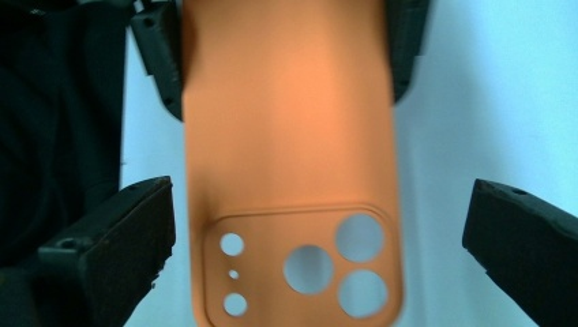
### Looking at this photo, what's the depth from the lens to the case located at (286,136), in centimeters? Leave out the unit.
9.6

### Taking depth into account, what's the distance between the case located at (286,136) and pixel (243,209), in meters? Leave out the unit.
0.027

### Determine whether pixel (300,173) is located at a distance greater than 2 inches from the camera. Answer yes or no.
yes

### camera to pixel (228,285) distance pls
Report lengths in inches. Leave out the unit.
3.6

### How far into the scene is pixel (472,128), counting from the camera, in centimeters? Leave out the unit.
18.1

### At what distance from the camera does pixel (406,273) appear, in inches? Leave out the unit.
6.6

